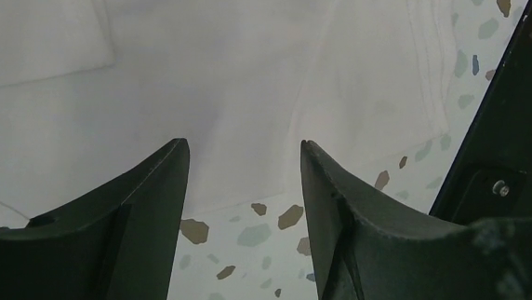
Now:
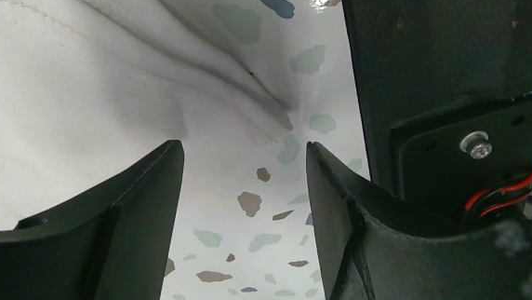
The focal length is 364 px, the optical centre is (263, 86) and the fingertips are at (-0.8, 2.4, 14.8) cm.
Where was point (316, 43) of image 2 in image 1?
[473, 93]
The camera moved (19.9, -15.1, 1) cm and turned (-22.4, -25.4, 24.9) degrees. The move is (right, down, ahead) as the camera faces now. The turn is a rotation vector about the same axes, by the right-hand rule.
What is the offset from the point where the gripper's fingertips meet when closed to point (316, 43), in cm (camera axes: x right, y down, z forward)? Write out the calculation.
Same point in image 1: (473, 93)
Lens distortion: small
With the camera's turn undone = (473, 93) rotated by (22.4, 25.4, -24.9) degrees = (787, -315)
Parallax in x = 787 - 316 = 471 px
Pixels from centre = 787 - 263 = 524 px
Depth = (focal length * move right - pixels from centre * move ahead) / parallax = (364 * 19.9 - 524 * 1) / 471 = (7243.6 - 524) / 471 = 6719.6 / 471 = 14.3 cm
Right of the camera = (x - centre x) * depth / focal length = (316 - 263) * 14.3 / 364 = 2.1 cm
Down from the camera = (y - centre y) * depth / focal length = (43 - 86) * 14.3 / 364 = -1.7 cm
From the fingertips = (right, down, depth) - fingertips = (2.1, -1.7, 14.3) - (-0.8, 2.4, 14.8) = (2.9, -4.1, -0.5) cm
Between the fingers? no
